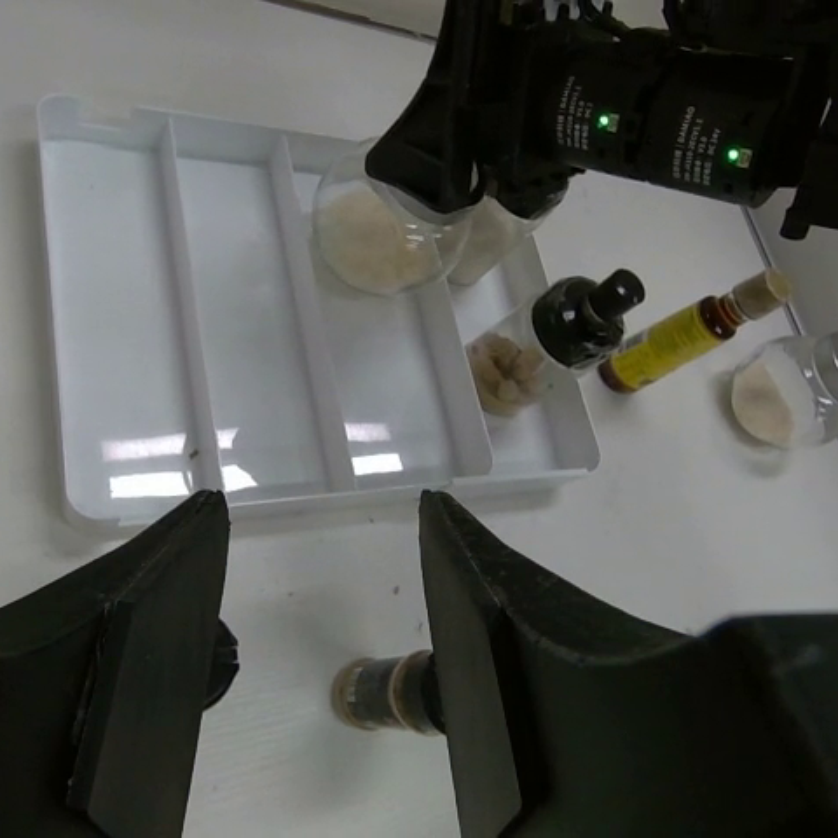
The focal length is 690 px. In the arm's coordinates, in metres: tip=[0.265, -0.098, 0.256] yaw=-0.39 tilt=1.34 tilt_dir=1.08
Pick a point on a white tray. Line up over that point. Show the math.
White tray: pixel (222, 365)
Where the gripper would land: (141, 639)
Offset right in the image ≈ 0.029 m
Offset up in the image ≈ 0.166 m
Image right, in the arm's axes = (cos(yaw), sin(yaw)) = (cos(-0.39), sin(-0.39)) = (0.925, -0.380)
Image up, in the arm's axes = (-sin(yaw), cos(yaw)) = (0.380, 0.925)
Move = offset right × image right + offset up × image up = 0.029 × (0.925, -0.380) + 0.166 × (0.380, 0.925) = (0.090, 0.143) m
Target = tip + move = (0.265, -0.098) + (0.090, 0.143) = (0.355, 0.045) m
Distance to move = √(0.090² + 0.143²) = 0.169 m
Already lined up (within 0.02 m)? 0.169 ≥ 0.02, so no
